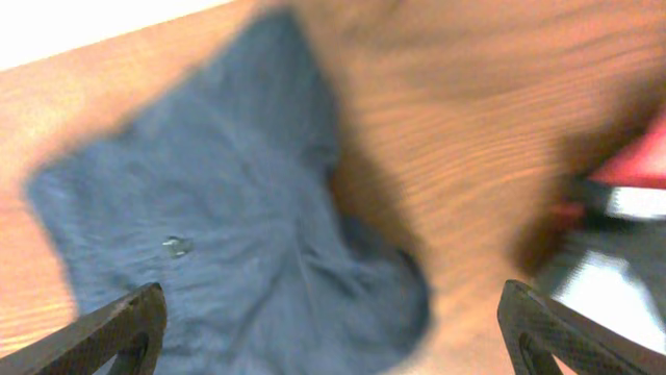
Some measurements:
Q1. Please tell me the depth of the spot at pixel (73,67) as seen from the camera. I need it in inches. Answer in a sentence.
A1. Seen from the camera, the spot at pixel (73,67) lies at a depth of 12.3 inches.

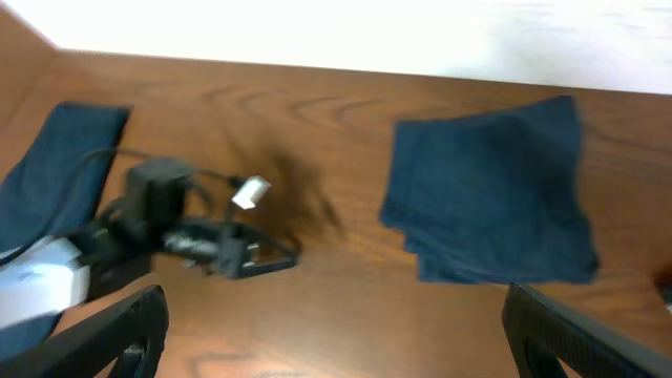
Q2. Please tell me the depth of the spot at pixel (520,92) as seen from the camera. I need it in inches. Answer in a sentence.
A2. Seen from the camera, the spot at pixel (520,92) lies at a depth of 22.9 inches.

